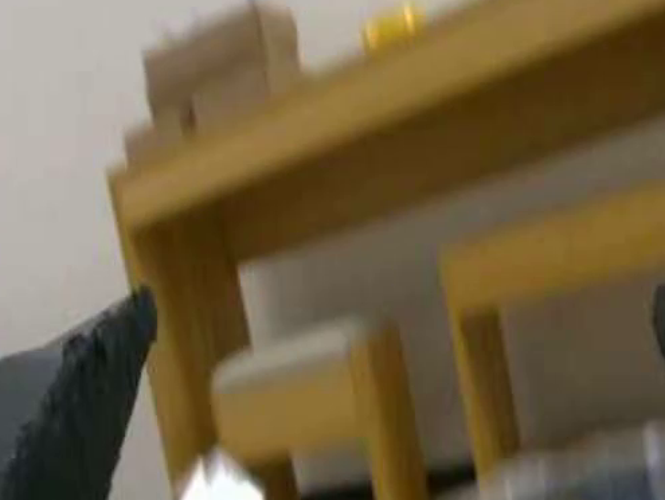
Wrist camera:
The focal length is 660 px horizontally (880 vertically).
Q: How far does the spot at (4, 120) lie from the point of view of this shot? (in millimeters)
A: 2155
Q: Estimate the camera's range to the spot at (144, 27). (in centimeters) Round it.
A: 193
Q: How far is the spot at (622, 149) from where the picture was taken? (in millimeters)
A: 1465
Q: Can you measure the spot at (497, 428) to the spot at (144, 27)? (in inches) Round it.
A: 51
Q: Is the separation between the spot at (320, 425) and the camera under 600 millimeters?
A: No.
